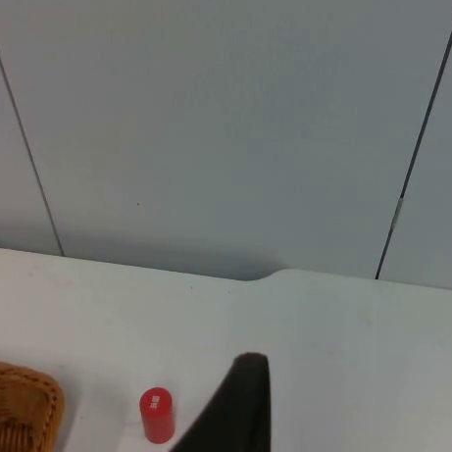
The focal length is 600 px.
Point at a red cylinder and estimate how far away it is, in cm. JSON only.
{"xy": [156, 414], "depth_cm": 54.4}
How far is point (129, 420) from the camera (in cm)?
60.2
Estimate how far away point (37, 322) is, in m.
0.671
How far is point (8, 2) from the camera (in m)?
0.516
